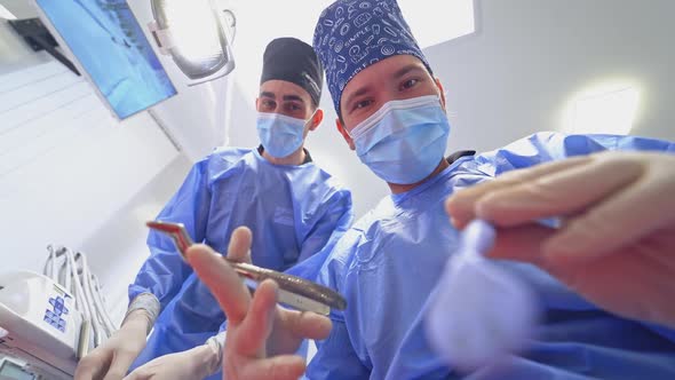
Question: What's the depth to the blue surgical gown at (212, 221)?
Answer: It's about 68.7 centimeters away.

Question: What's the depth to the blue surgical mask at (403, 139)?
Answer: It's about 45.0 centimeters away.

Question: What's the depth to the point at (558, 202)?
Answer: It's about 21.6 centimeters away.

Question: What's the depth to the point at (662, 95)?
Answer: It's about 70.5 centimeters away.

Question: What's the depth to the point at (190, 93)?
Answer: It's about 95.7 centimeters away.

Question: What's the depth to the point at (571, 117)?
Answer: It's about 76.4 centimeters away.

